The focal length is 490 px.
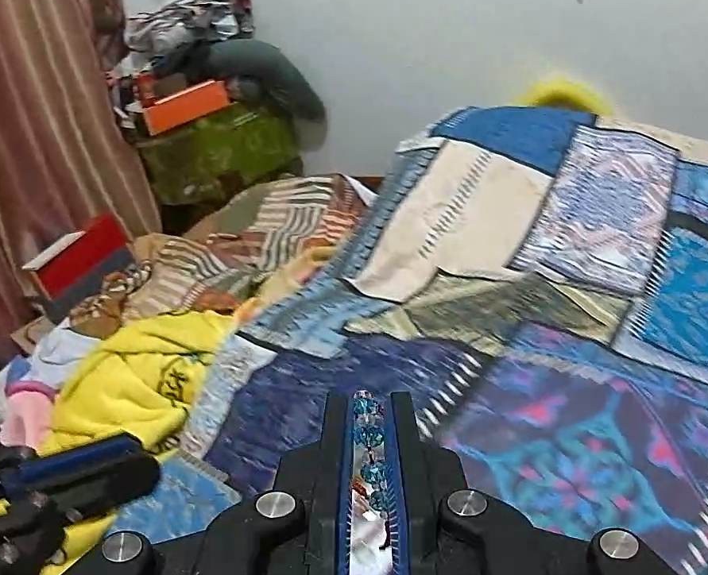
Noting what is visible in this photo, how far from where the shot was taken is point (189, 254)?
98.1 cm

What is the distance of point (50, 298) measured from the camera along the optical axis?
41.89 inches

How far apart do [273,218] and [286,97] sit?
2.302 feet

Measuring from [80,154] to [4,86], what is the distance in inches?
16.73

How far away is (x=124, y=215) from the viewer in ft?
5.707

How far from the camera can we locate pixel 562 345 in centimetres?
35.3

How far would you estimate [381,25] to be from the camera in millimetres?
1435

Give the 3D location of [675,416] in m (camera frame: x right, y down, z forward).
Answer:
(0.215, 0.087, 0.270)

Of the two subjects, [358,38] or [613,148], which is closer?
[613,148]

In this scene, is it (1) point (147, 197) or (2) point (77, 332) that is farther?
(1) point (147, 197)

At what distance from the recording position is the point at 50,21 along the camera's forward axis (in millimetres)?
1398

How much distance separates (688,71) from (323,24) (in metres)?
1.191

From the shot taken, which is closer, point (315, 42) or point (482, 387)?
point (482, 387)

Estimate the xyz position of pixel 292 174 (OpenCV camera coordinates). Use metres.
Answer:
(-0.243, -0.442, 1.875)

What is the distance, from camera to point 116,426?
487mm

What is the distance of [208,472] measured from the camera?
0.394 m

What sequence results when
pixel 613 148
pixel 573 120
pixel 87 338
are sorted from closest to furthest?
pixel 613 148 → pixel 573 120 → pixel 87 338

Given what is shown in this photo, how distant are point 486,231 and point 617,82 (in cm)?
93.7

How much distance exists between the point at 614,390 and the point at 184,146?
1551 mm

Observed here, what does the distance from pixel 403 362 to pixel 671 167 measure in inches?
20.51

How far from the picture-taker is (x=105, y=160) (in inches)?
65.02

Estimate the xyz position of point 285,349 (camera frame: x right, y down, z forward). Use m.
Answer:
(-0.067, 0.060, 0.477)

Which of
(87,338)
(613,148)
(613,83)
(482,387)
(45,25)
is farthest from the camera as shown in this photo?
(45,25)
